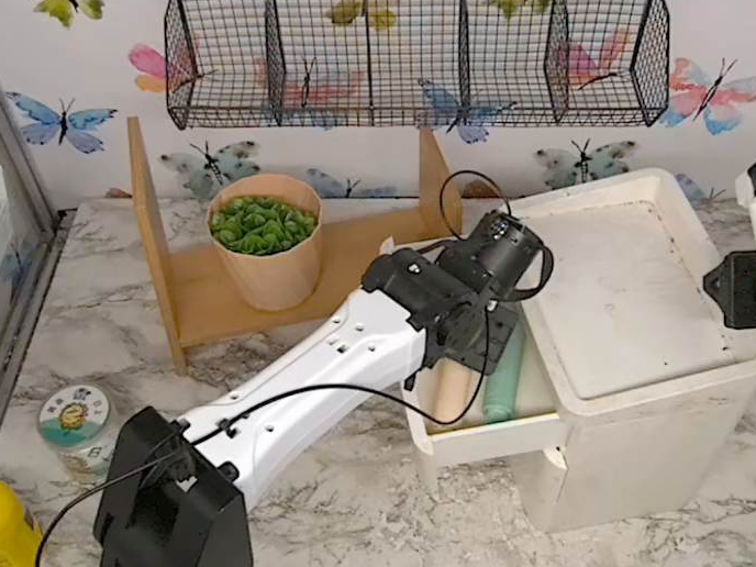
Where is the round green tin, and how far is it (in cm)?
(74, 414), 92.4 cm
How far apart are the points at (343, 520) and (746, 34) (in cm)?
78.3
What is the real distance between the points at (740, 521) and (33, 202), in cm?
103.5
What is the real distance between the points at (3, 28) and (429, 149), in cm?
55.2
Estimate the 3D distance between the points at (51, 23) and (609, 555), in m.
0.92
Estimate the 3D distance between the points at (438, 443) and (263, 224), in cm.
34.3
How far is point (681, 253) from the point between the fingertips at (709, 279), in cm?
5.7
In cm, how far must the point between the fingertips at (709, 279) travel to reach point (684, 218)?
7.8
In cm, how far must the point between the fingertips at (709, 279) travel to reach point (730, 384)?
12.1
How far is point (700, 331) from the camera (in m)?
0.80
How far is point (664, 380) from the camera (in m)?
0.75
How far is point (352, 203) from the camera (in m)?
1.26
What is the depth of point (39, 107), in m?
1.12
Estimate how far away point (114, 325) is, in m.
1.11
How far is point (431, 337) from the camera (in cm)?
60.6
